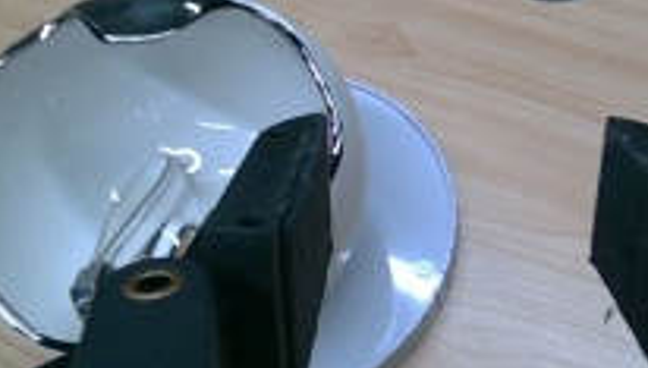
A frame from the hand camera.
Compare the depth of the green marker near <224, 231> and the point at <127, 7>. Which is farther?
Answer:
not in the image
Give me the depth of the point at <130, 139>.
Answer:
27.9 cm
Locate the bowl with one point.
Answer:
<143, 165>
